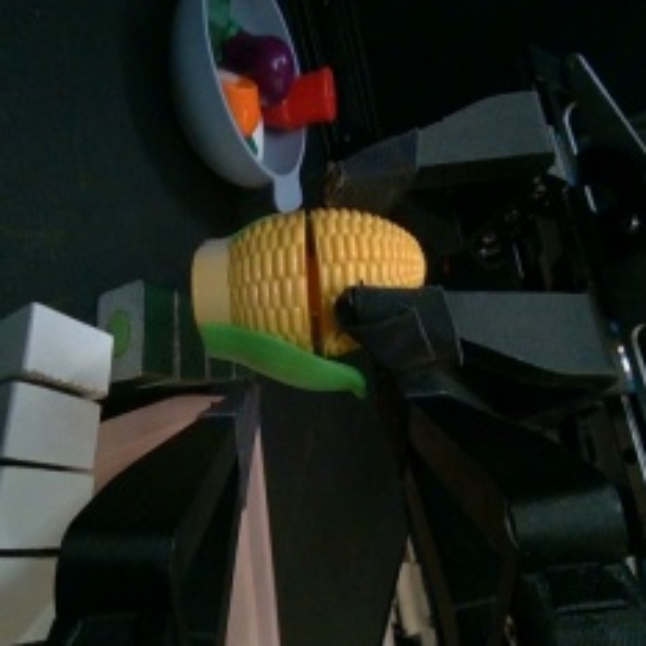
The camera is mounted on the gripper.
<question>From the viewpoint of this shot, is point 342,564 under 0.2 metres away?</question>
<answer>nope</answer>
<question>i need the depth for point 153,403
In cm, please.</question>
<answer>23.4</answer>
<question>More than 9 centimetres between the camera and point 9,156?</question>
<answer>yep</answer>
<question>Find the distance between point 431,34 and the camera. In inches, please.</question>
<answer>23.0</answer>
